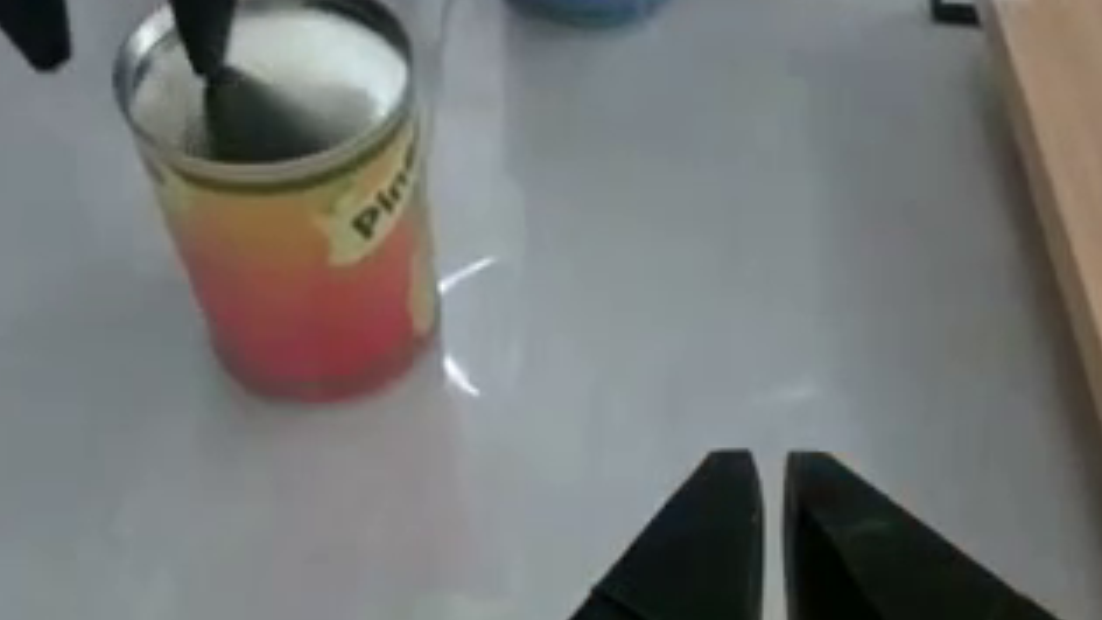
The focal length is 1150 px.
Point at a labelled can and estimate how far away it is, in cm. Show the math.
Position in the image: (299, 232)
Edges: (171, 231), (420, 147)
Apparent size = sqrt((420 - 171)^2 + (231 - 147)^2) = 263 px
Physical size: about 6.1 cm
Distance = focal length * physical size / apparent size = 1150 * 6.1 / 263 = 26.7 cm
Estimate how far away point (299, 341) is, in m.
0.30
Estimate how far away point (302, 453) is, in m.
0.32
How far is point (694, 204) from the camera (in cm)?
39.1
